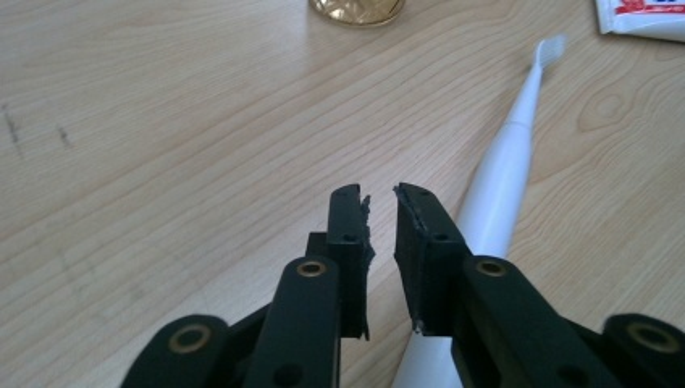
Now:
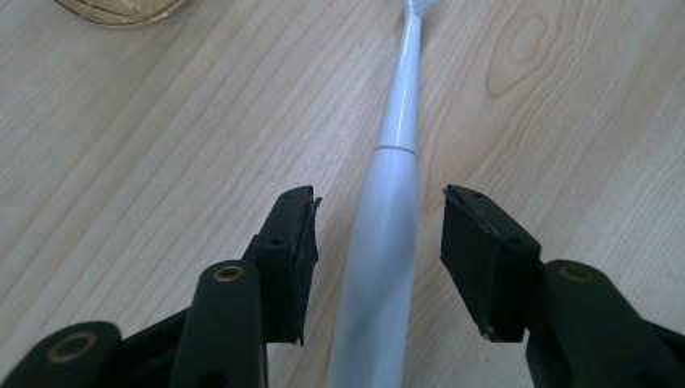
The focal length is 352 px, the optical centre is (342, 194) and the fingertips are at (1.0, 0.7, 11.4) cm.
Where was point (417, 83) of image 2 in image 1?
[535, 102]
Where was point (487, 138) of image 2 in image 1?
[575, 152]
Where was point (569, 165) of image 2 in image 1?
[635, 186]
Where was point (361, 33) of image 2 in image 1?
[496, 71]
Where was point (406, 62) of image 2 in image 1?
[529, 89]
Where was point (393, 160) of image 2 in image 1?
[517, 133]
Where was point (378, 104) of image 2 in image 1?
[501, 112]
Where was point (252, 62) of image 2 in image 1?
[421, 65]
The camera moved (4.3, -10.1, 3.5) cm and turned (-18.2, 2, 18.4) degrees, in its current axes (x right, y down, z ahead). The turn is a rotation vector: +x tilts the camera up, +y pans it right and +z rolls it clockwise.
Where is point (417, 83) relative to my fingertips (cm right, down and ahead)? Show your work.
In image 1: (535, 102)
Lens distortion: small
Without the rotation = (535, 102) rotated by (18.2, -2, -18.4) degrees = (488, -97)
Parallax in y = -97 − 83 = -180 px
Pixels from centre = -97 − 194 = -291 px
Depth = (focal length × move down − pixels from centre × move ahead) / parallax = (352 × (-10.1) − (-291) × 3.5) / (-180) = (-3555.2 − (-1018.5)) / (-180) = -2536.7 / (-180) = 14.1 cm
Right of the camera = (x − centre x) × depth / focal length = (417 − 342) × 14.1 / 352 = 3.0 cm
Down from the camera = (y − centre y) × depth / focal length = (83 − 194) × 14.1 / 352 = -4.4 cm
Offset = (right, down, depth) − fingertips = (3.0, -4.4, 14.1) − (1.0, 0.7, 11.4) = (2.0, -5.1, 2.7) cm
Would the fingertips close on that exact spot? no
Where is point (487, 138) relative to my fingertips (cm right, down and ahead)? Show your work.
In image 1: (575, 152)
Lens distortion: small
Without the rotation = (575, 152) rotated by (18.2, -2, -18.4) degrees = (540, -47)
Parallax in y = -47 − 138 = -185 px
Pixels from centre = -47 − 194 = -241 px
Depth = (focal length × move down − pixels from centre × move ahead) / parallax = (352 × (-10.1) − (-241) × 3.5) / (-185) = (-3555.2 − (-843.5)) / (-185) = -2711.7 / (-185) = 14.7 cm
Right of the camera = (x − centre x) × depth / focal length = (487 − 342) × 14.7 / 352 = 6.1 cm
Down from the camera = (y − centre y) × depth / focal length = (138 − 194) × 14.7 / 352 = -2.3 cm
Offset = (right, down, depth) − fingertips = (6.1, -2.3, 14.7) − (1.0, 0.7, 11.4) = (5.1, -3.0, 3.3) cm
Would the fingertips close on that exact spot? no
